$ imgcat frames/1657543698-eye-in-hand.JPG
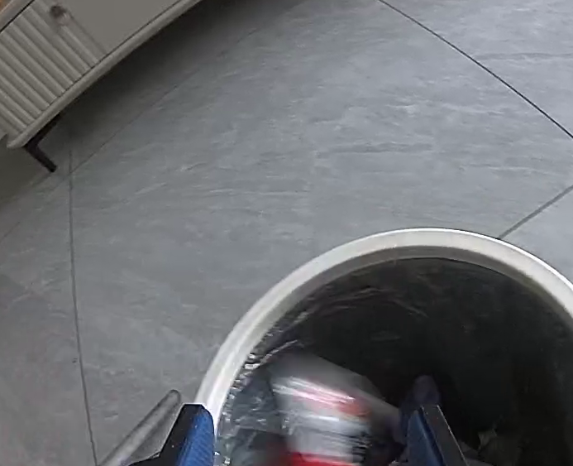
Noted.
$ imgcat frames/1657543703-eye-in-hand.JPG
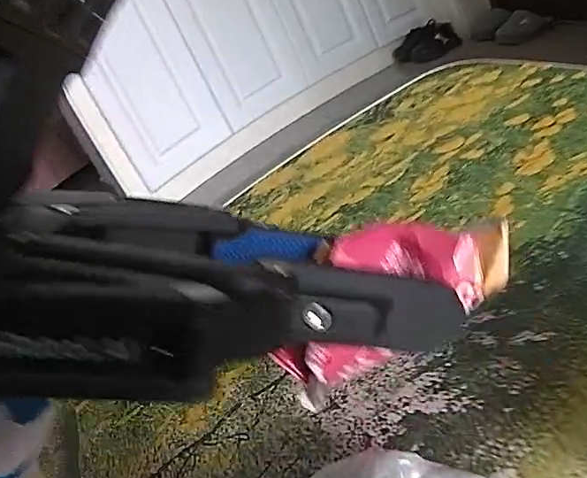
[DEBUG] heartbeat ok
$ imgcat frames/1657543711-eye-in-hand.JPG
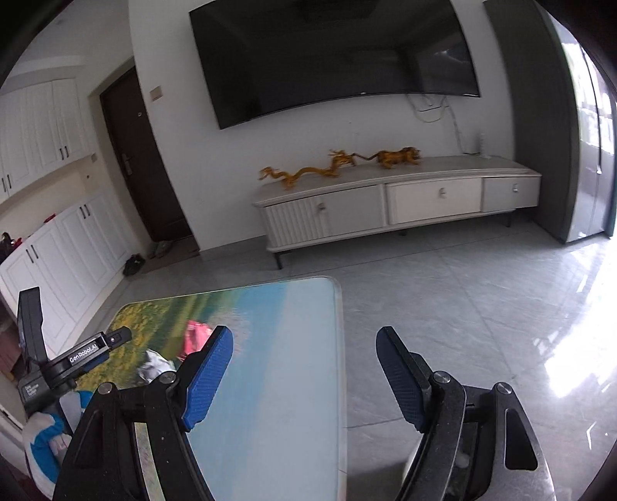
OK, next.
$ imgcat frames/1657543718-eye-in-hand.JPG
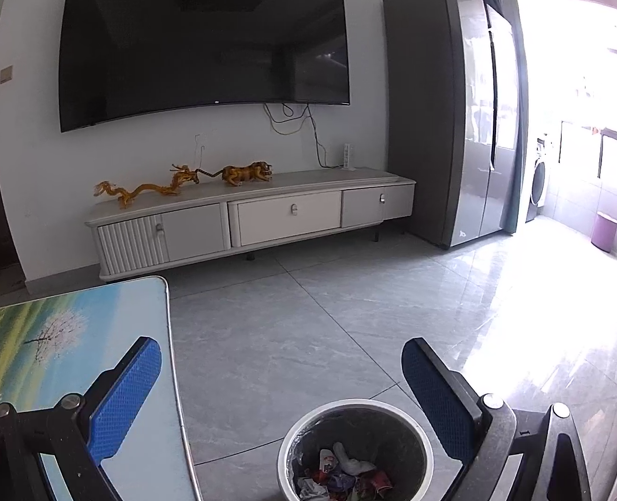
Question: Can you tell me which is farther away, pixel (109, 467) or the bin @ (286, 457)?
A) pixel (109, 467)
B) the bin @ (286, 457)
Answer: B) the bin @ (286, 457)

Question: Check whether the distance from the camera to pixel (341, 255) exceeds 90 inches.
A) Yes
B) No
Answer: B) No

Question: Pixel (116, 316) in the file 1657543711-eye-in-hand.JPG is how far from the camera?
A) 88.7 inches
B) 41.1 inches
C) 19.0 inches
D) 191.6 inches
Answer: C) 19.0 inches

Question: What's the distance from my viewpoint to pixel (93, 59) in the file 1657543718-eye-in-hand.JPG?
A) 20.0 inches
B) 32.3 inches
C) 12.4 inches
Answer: B) 32.3 inches

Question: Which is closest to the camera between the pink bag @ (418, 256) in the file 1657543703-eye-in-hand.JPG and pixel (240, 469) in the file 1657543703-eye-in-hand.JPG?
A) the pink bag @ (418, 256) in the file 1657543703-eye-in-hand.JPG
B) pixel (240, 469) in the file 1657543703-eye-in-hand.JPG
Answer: A) the pink bag @ (418, 256) in the file 1657543703-eye-in-hand.JPG

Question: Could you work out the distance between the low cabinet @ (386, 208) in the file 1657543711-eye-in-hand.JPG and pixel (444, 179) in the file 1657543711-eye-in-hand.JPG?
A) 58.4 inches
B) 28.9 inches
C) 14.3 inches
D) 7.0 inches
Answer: C) 14.3 inches

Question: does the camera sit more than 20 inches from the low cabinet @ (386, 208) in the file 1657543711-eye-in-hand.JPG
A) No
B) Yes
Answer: B) Yes

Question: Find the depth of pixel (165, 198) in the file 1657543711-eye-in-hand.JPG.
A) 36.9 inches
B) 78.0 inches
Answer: B) 78.0 inches

